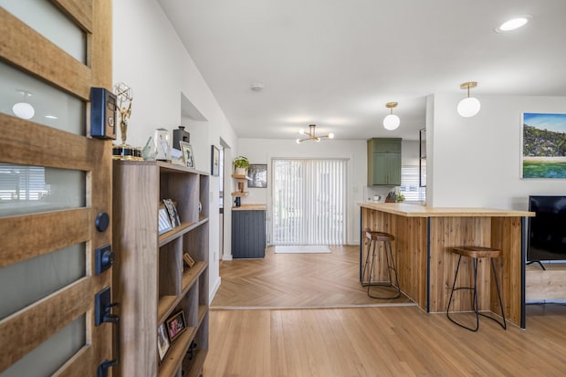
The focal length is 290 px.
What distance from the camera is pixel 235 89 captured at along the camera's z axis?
3.26 metres

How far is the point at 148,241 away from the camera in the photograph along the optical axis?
40.6 inches

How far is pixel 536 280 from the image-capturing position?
3014 mm

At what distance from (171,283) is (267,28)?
1745mm

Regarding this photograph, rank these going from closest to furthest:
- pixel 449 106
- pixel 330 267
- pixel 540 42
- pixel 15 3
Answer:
pixel 15 3 < pixel 540 42 < pixel 449 106 < pixel 330 267

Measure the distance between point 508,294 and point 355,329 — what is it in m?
1.58

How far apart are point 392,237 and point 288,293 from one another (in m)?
1.40

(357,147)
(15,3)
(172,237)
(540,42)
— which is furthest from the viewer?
(357,147)

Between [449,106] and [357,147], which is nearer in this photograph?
[449,106]

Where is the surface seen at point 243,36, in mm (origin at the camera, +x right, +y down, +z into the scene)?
(-292, -1123, 2114)

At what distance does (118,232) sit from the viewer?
3.39ft

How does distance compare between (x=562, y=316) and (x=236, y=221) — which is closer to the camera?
(x=562, y=316)

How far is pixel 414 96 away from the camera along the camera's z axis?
346cm

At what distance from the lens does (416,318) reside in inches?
111

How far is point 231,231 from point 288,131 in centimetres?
221

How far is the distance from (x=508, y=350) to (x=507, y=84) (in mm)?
2575

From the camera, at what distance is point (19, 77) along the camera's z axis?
0.65 metres

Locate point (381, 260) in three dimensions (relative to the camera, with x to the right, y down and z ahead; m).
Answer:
(1.31, 0.96, 3.84)

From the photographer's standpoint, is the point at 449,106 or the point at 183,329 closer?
the point at 183,329

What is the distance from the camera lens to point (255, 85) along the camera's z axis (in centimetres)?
310

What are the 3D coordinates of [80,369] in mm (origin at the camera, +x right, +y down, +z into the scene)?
(-572, 512, 822)

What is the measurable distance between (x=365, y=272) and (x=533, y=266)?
182 centimetres

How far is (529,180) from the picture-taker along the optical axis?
3.46m
